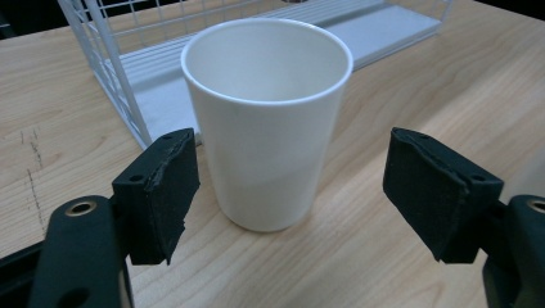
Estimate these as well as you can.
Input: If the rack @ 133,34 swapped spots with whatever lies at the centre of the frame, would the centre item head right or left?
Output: Left
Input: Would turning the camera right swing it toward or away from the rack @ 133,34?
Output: Away from
